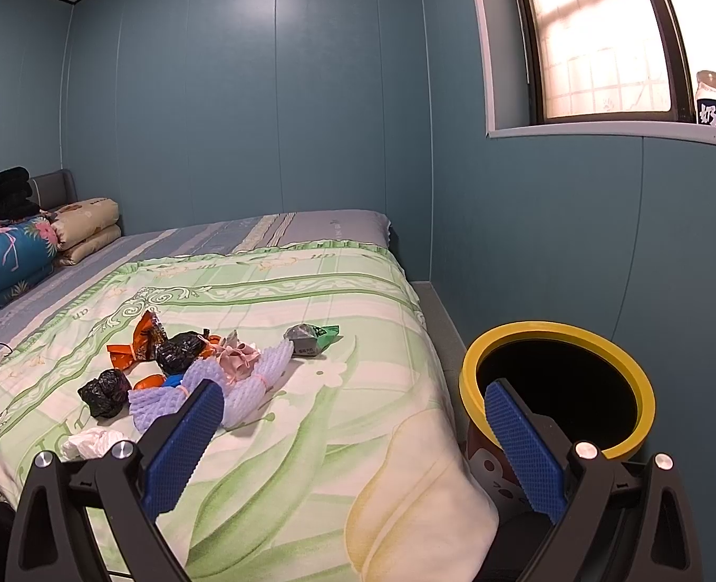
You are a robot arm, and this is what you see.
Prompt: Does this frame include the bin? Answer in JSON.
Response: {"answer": true}

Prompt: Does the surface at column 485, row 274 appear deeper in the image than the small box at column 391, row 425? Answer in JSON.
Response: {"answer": null}

